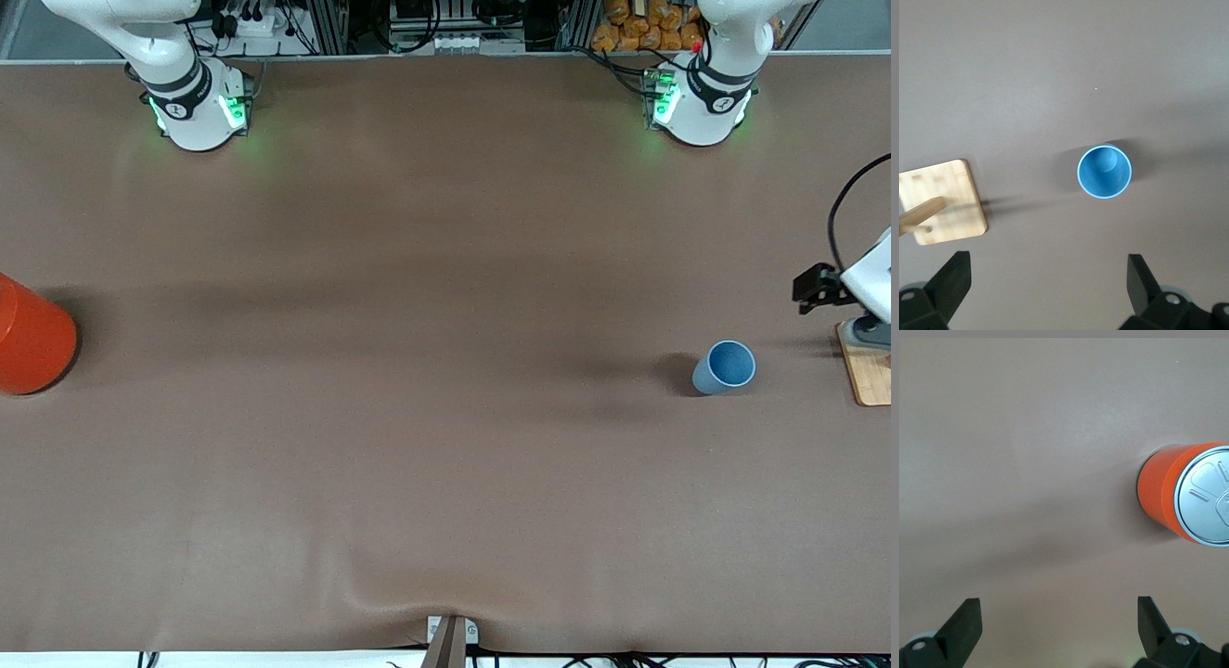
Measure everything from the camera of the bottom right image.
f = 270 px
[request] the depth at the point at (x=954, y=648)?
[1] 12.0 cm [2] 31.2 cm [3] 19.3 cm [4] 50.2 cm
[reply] [1] 12.0 cm
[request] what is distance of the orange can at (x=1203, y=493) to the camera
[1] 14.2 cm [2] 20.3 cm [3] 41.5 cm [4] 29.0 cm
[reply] [3] 41.5 cm
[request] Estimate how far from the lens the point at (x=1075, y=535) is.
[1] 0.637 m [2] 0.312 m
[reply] [1] 0.637 m
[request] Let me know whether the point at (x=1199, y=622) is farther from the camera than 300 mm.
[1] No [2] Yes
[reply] [2] Yes
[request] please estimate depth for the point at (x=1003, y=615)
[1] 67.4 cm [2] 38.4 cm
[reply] [1] 67.4 cm
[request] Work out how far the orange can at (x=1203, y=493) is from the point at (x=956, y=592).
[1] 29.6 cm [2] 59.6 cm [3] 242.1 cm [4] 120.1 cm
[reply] [2] 59.6 cm
